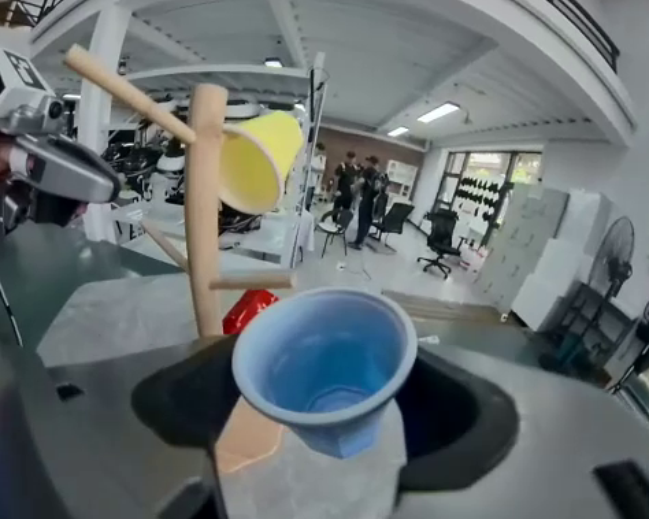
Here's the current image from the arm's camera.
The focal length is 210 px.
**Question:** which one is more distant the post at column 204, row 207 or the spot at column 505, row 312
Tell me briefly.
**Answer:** That would be the spot at column 505, row 312.

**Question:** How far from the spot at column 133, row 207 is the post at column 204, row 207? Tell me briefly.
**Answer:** 9 ft or so.

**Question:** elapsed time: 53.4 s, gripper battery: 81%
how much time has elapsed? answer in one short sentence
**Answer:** 53.4 seconds have elapsed.

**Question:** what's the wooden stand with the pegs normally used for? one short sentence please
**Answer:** it's normally used for hanging cups or mugs.

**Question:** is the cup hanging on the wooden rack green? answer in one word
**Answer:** no

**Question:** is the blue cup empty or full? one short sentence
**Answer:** the blue cup looks empty.

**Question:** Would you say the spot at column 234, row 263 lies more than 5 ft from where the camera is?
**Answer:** yes

